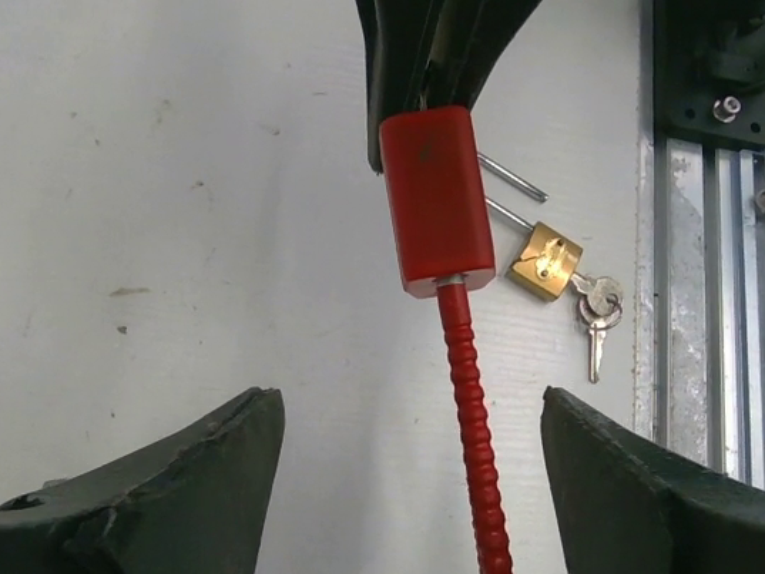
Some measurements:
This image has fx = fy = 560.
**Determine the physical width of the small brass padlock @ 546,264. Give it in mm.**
I'd say 25 millimeters.

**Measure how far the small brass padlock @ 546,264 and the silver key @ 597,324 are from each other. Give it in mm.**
roughly 38 millimeters

